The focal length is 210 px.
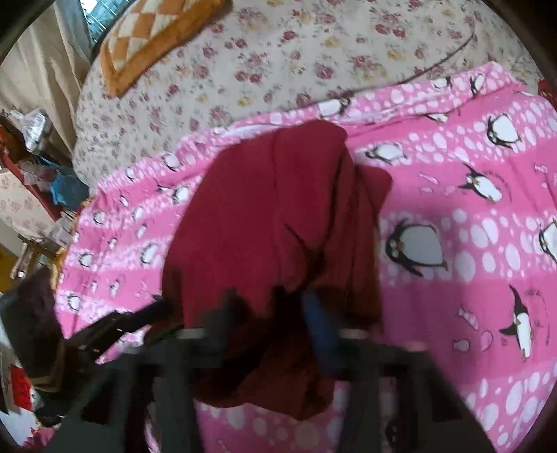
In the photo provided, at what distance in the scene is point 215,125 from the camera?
332 mm

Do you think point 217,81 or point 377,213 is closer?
point 377,213

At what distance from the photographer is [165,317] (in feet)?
0.601

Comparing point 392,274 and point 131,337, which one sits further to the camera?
point 131,337

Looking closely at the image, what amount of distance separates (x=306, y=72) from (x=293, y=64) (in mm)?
27

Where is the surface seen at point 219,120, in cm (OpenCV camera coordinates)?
(-8.7, -20.5, 32.5)

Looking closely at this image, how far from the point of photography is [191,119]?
352 millimetres

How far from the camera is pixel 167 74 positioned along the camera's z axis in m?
0.313

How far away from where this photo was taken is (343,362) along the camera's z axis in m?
0.065

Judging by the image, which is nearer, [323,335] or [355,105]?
[323,335]

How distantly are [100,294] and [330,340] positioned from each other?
0.494 meters

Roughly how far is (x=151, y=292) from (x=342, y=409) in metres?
0.266

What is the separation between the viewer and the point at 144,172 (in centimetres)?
43.5

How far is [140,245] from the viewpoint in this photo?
0.361 metres

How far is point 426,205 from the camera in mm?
147

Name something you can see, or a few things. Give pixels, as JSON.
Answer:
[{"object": "red garment", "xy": [265, 216]}, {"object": "orange checked pillow", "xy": [153, 38]}]

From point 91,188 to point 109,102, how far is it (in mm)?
500

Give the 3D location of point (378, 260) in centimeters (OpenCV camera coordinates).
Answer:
(8.4, 1.7, 14.8)
